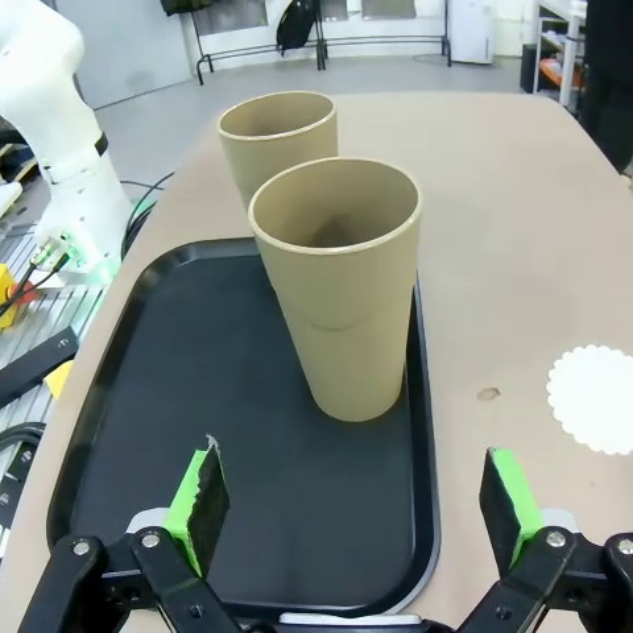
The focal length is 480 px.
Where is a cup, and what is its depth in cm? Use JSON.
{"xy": [335, 220], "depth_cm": 27.8}
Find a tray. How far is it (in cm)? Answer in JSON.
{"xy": [332, 526], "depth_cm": 27.4}
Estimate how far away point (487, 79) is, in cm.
306.3
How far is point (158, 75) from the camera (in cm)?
346.2
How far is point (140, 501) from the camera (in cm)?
29.2
